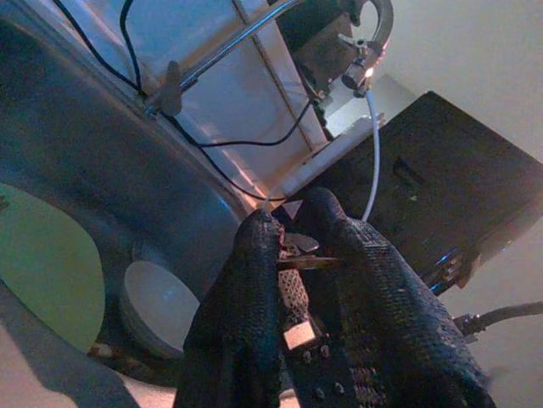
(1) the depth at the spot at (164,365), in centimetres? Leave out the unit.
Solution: 46.0
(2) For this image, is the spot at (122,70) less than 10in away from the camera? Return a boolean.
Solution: false
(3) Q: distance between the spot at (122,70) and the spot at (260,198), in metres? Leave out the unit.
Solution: 0.401
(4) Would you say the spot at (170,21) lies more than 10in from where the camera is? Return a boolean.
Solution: true
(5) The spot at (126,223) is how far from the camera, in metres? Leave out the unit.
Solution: 0.549
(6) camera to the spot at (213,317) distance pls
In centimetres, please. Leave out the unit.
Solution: 6.6
